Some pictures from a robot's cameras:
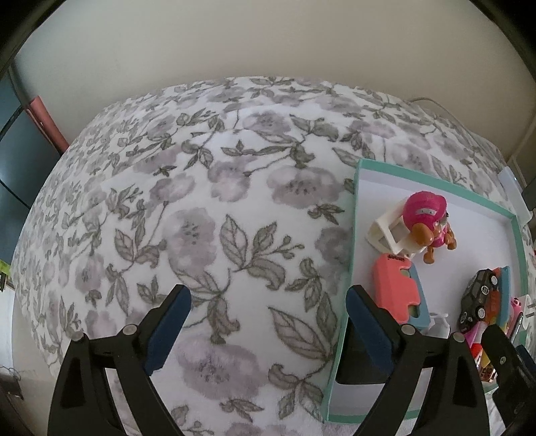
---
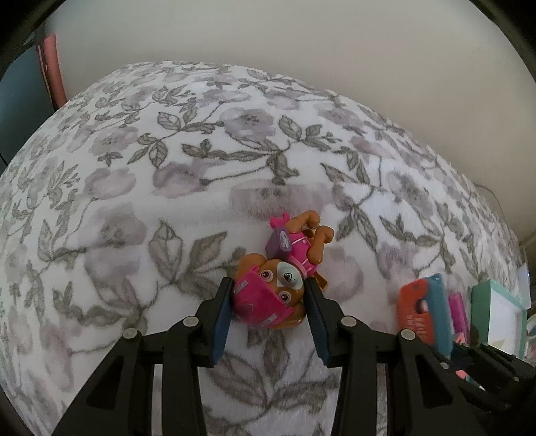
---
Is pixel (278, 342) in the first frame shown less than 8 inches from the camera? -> Yes
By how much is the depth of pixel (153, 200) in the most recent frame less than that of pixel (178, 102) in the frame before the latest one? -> 8 inches
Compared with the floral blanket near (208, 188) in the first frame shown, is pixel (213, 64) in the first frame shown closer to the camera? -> No
